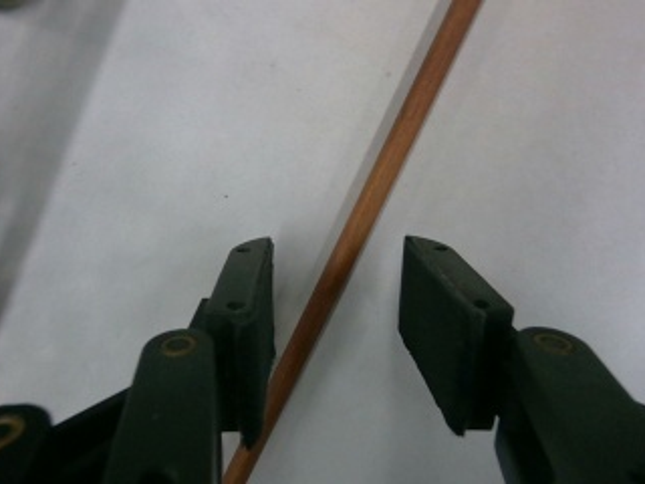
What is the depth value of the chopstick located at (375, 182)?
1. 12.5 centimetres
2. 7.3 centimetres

1

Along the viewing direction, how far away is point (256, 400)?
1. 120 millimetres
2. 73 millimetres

2

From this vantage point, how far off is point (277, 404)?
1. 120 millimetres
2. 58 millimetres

1

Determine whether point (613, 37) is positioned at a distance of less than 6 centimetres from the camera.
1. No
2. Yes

1

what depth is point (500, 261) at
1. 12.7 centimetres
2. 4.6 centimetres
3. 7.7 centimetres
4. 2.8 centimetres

1

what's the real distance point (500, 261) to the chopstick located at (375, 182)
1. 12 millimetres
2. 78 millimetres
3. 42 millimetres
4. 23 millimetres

3

